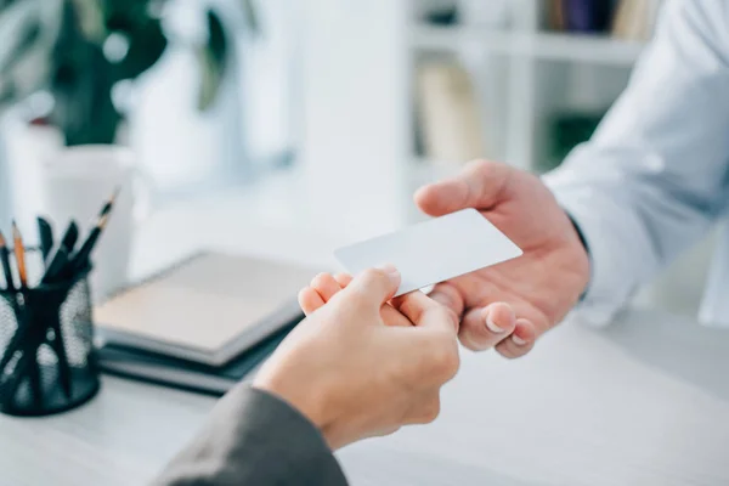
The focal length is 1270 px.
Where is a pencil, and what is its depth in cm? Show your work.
Position in the image: (20, 255)
Edge pixels: (13, 221), (24, 287)
Size in the image = √((24 − 13)² + (287 − 221)²) = 67 px
Physical size ≈ 4.5 cm
Depth = focal length × physical size / size in the image = 1270 × 4.5 / 67 = 85.3 cm
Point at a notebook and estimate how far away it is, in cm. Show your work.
Position in the image: (203, 309)
Edge pixels: (96, 328), (310, 280)
Size in the image = √((310 − 96)² + (328 − 280)²) = 219 px
Physical size ≈ 16.9 cm
Depth = focal length × physical size / size in the image = 1270 × 16.9 / 219 = 98.0 cm
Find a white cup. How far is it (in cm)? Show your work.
Position in the image: (86, 199)
Edge pixels: (78, 147), (118, 289)
Size in the image = √((118 − 78)² + (289 − 147)²) = 148 px
Physical size ≈ 12.0 cm
Depth = focal length × physical size / size in the image = 1270 × 12.0 / 148 = 103.0 cm
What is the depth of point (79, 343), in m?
0.890
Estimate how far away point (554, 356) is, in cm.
93.0
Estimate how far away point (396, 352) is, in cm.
72.4
